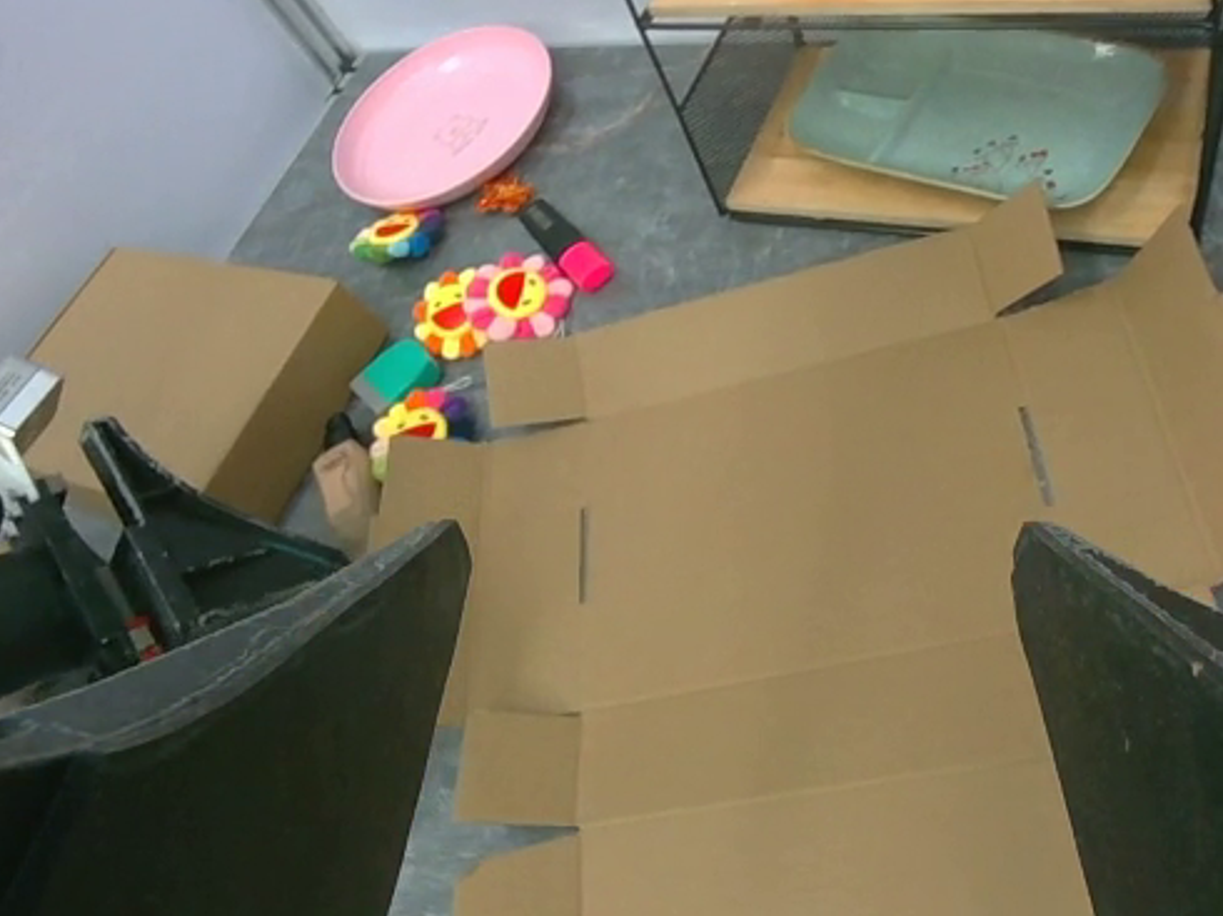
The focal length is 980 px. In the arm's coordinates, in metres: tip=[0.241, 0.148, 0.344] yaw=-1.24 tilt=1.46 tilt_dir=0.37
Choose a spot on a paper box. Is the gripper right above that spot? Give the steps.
Paper box: pixel (804, 435)
Going straight down, the gripper lands at: (984, 870)
Offset right in the picture ≈ -0.068 m
Offset up in the picture ≈ 0.228 m
Picture right, in the arm's axes = (cos(yaw), sin(yaw)) = (cos(-1.24), sin(-1.24)) = (0.325, -0.946)
Picture up, in the arm's axes = (-sin(yaw), cos(yaw)) = (0.946, 0.325)
Move = offset right × picture right + offset up × picture up = -0.068 × (0.325, -0.946) + 0.228 × (0.946, 0.325) = (0.194, 0.138) m
Goal = tip + move = (0.241, 0.148) + (0.194, 0.138) = (0.435, 0.286) m
Distance to move = √(0.194² + 0.138²) = 0.238 m
Lined up (within 0.02 m)? 0.238 ≥ 0.02, so no
